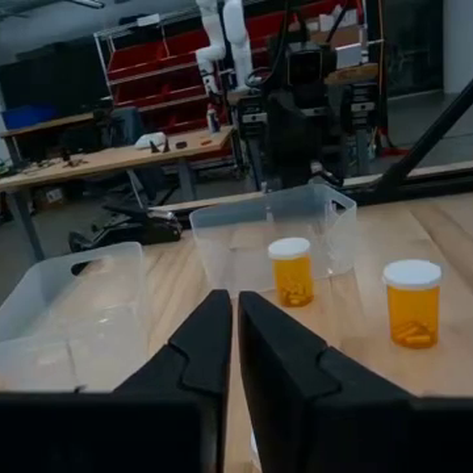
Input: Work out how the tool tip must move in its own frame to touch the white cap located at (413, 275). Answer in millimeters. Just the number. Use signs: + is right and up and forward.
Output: (+169, -96, +233)
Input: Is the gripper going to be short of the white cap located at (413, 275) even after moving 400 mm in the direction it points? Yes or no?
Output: No
